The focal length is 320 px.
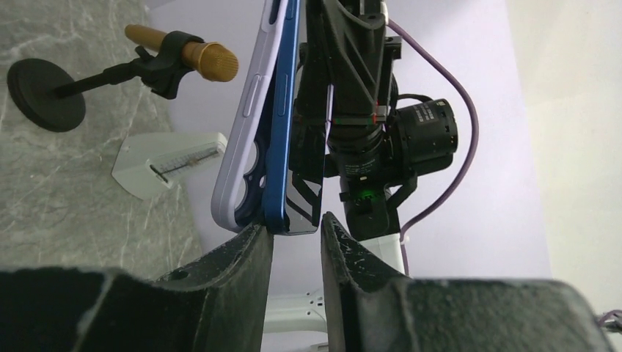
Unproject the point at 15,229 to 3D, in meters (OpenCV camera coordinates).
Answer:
(-0.369, 0.065, 0.393)

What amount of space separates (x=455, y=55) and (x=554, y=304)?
870 millimetres

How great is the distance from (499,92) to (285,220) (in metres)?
0.833

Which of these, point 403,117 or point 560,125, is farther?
point 560,125

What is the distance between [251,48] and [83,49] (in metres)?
0.370

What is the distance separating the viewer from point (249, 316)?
93 millimetres

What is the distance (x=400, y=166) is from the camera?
12.38 inches

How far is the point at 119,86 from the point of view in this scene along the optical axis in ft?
2.114

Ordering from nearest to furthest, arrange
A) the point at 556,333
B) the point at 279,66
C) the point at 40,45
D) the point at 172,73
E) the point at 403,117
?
1. the point at 556,333
2. the point at 279,66
3. the point at 403,117
4. the point at 172,73
5. the point at 40,45

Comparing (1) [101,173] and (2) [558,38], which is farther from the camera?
(2) [558,38]

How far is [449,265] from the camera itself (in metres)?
0.822

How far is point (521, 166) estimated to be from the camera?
791mm

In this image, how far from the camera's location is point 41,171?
0.442m

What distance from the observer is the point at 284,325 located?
504 millimetres

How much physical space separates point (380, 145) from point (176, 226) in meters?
0.588

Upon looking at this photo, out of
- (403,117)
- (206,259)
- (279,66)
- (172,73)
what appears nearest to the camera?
(206,259)

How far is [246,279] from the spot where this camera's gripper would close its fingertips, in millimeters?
64

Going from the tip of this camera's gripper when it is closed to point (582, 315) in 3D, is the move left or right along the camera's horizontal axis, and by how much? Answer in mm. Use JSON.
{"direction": "right", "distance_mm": 34}

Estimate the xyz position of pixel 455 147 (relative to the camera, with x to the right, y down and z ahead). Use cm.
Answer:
(13.8, -3.0, 30.1)

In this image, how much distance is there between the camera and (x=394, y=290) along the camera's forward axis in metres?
0.035

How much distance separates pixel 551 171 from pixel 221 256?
0.976 m

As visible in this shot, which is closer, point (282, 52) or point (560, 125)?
point (282, 52)

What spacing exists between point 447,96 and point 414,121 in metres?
0.561

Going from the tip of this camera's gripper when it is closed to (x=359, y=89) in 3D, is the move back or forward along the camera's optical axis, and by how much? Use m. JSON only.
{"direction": "forward", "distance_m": 0.046}

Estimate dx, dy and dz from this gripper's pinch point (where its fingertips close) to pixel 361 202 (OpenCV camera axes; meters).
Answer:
(0.058, 0.008, 0.171)

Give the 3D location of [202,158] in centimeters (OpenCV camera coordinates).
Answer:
(-20.3, -3.6, 59.5)

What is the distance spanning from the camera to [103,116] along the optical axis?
0.583 meters
